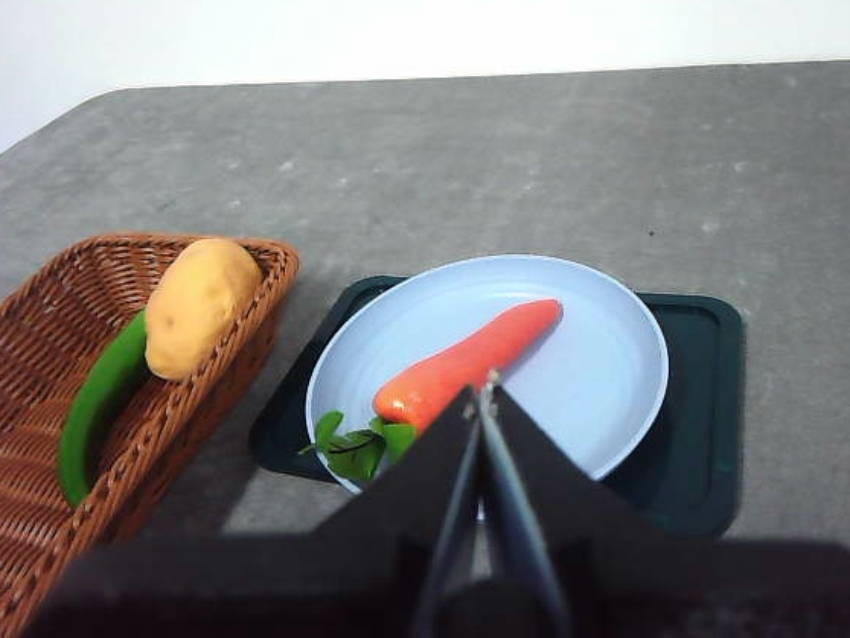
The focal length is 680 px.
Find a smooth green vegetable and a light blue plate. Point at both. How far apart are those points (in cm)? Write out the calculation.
Smooth green vegetable: at (119, 372), depth: about 41.3 cm
Light blue plate: at (588, 385), depth: about 38.4 cm
Gap across the image: about 27.7 cm
Depth gap = 41.3 - 38.4 = 2.9 cm
Distance = sqrt(gap across the image^2 + depth gap^2) = sqrt(27.7^2 + 2.9^2) = 27.9 cm
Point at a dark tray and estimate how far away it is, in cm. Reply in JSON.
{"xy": [680, 477], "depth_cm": 33.4}
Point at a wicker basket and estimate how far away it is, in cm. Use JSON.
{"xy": [44, 337], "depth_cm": 46.6}
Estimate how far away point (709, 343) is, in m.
0.400
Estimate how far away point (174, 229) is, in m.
0.628
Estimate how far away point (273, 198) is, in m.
0.641
